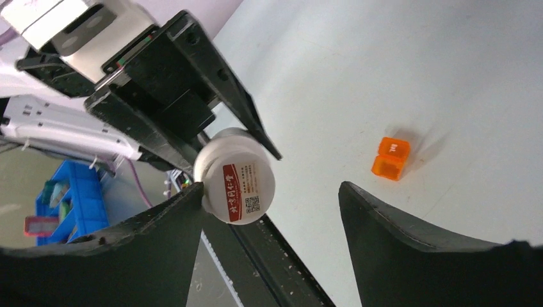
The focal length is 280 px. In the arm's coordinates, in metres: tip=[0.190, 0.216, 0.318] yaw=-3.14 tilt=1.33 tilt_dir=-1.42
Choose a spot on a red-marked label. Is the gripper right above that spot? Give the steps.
Red-marked label: at (232, 188)
Going straight down, the gripper lands at: (275, 187)
Error right in the picture ≈ -0.018 m
Error up in the picture ≈ -0.002 m
Picture right, in the arm's axes = (cos(yaw), sin(yaw)) = (cos(-3.14), sin(-3.14)) = (-1.000, -0.002)
Picture up, in the arm's axes = (-sin(yaw), cos(yaw)) = (0.002, -1.000)
Move = error right × picture right + error up × picture up = -0.018 × (-1.000, -0.002) + (-0.002) × (0.002, -1.000) = (0.018, 0.002) m
New position = tip + move = (0.190, 0.216) + (0.018, 0.002) = (0.208, 0.218) m
Distance to move = √(0.018² + 0.002²) = 0.018 m
Lined up (within 0.02 m)? 0.018 < 0.02, so yes
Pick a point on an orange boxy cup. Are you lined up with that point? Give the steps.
Orange boxy cup: at (394, 148)
Going straight down, the gripper lands at: (275, 187)
Error right in the picture ≈ 0.037 m
Error up in the picture ≈ 0.119 m
Picture right, in the arm's axes = (cos(yaw), sin(yaw)) = (cos(-3.14), sin(-3.14)) = (-1.000, -0.002)
Picture up, in the arm's axes = (-sin(yaw), cos(yaw)) = (0.002, -1.000)
Move = error right × picture right + error up × picture up = 0.037 × (-1.000, -0.002) + 0.119 × (0.002, -1.000) = (-0.037, -0.119) m
New position = tip + move = (0.190, 0.216) + (-0.037, -0.119) = (0.153, 0.097) m
Distance to move = √((-0.037)² + (-0.119)²) = 0.125 m
Lined up (within 0.02 m)? 0.125 ≥ 0.02, so no
